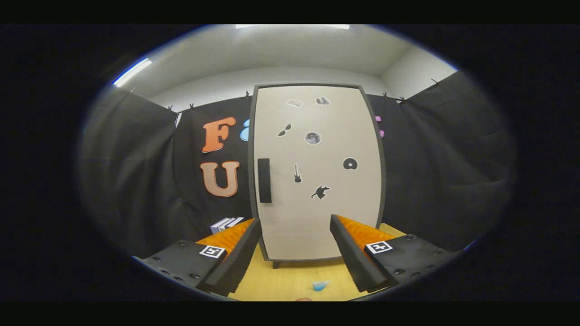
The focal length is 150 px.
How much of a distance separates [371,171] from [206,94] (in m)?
1.925

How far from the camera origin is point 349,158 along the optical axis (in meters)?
0.404

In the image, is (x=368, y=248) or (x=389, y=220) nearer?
(x=368, y=248)

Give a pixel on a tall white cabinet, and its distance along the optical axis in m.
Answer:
(317, 172), 0.407 m

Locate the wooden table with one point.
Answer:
(290, 280)

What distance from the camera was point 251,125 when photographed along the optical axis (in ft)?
1.376

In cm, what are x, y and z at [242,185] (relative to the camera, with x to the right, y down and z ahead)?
(-35.4, 13.4, 98.2)

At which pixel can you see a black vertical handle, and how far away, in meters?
(264,180), 0.389 meters

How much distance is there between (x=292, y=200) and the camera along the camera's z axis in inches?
16.03

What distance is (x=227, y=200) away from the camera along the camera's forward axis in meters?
0.988

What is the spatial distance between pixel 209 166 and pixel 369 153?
42.02 inches

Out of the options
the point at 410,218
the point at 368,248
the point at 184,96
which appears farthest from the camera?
the point at 184,96

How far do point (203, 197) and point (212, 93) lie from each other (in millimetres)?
1379

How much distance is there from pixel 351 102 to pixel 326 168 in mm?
273

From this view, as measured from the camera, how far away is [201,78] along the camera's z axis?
4.604 ft

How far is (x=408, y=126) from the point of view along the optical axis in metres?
1.061

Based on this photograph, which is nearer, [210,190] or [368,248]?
[368,248]

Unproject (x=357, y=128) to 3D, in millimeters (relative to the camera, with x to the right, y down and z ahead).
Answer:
(197, -141, 409)

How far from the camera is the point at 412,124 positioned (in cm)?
102.3

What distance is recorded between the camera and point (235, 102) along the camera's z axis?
3.619 feet
